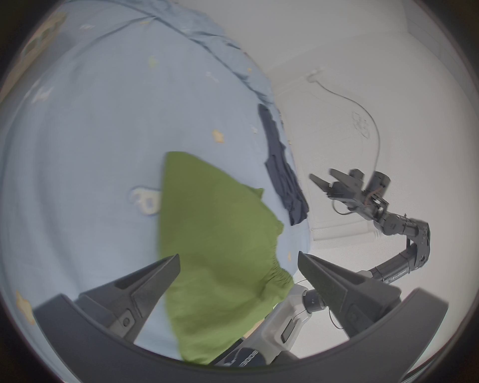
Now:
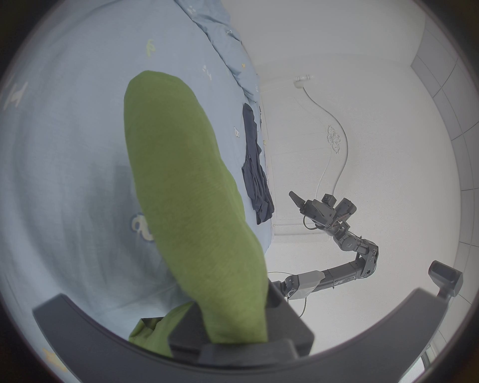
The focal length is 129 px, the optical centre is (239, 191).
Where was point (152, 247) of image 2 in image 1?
[150, 221]
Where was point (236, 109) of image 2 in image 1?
[251, 109]
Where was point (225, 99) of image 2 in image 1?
[237, 100]
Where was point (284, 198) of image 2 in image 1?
[320, 198]
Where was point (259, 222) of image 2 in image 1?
[293, 223]
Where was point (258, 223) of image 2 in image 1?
[292, 224]
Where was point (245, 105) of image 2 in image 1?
[259, 105]
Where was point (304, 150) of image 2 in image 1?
[332, 142]
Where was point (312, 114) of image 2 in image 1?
[333, 104]
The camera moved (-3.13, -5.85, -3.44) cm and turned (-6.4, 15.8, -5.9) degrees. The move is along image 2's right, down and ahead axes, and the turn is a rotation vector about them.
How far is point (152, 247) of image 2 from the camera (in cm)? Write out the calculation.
Match in image 1: (150, 221)
Lens distortion: too large to triangulate
Estimated depth ≈ 13.7 cm
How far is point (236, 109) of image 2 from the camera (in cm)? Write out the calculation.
Match in image 1: (251, 109)
Lens distortion: too large to triangulate
Estimated depth ≈ 48.6 cm
